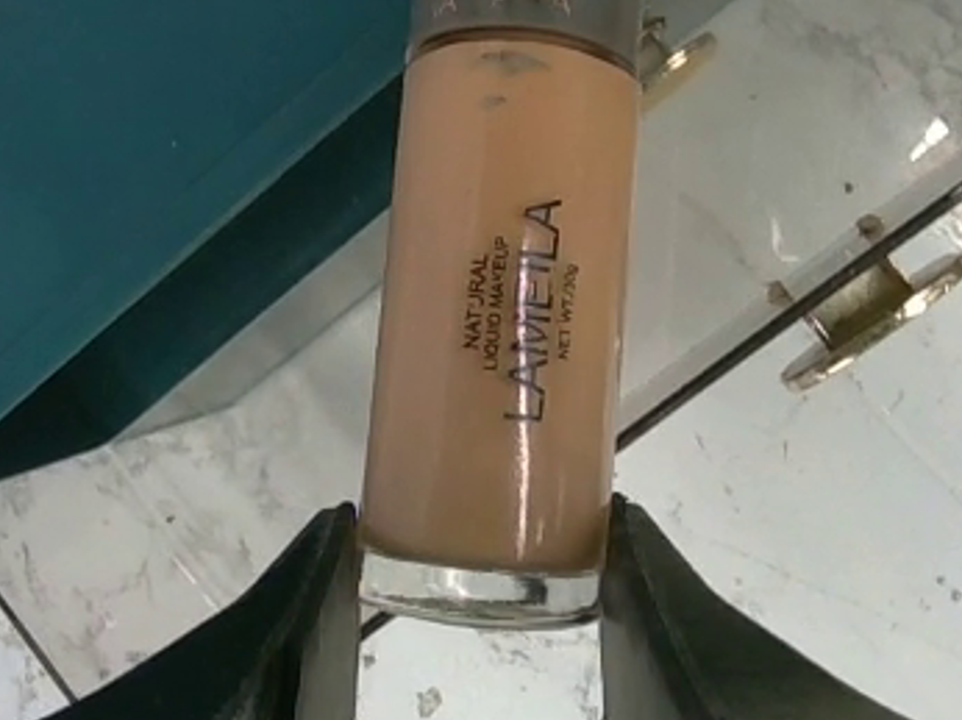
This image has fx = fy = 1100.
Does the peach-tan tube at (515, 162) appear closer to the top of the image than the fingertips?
yes
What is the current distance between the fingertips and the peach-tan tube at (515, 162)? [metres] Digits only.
0.049
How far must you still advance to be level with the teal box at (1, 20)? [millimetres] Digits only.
88
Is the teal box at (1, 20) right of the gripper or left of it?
left
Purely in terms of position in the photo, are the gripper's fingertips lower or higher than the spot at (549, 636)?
higher
